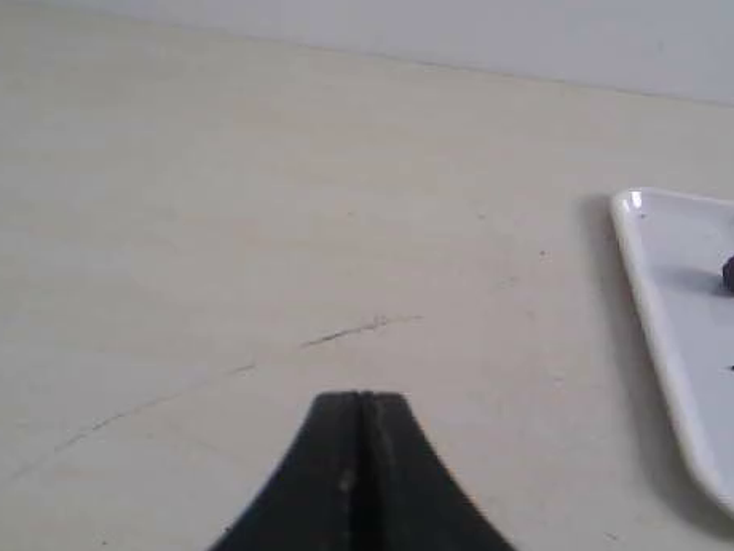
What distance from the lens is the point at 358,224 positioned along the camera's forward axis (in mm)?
470

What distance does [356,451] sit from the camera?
0.319 ft

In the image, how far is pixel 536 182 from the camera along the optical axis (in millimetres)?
538

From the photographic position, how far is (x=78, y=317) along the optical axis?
37.8 centimetres

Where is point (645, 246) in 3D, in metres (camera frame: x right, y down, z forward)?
(0.172, -0.018, 0.488)

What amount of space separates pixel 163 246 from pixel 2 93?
0.687 feet

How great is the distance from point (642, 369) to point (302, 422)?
0.177 m

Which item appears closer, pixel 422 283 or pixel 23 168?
pixel 422 283

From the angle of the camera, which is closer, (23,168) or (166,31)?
(23,168)

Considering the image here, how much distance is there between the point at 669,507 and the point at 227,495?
18.3 centimetres

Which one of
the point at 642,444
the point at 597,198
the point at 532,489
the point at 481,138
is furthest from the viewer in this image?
the point at 481,138

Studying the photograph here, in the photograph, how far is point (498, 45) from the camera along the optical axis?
0.664 metres

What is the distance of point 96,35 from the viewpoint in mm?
633

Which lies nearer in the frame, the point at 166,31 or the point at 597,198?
the point at 597,198

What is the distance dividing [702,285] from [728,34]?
294 millimetres

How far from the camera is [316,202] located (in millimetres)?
485

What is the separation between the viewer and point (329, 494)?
0.286 ft

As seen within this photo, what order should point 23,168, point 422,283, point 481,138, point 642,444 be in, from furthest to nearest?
point 481,138 → point 23,168 → point 422,283 → point 642,444

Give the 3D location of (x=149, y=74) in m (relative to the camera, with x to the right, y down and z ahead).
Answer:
(-0.166, -0.153, 0.593)

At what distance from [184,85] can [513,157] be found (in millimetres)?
251

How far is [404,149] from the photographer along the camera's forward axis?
1.812 ft

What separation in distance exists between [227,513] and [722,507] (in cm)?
20.6

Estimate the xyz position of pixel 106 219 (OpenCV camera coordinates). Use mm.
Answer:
(-147, -32, 442)
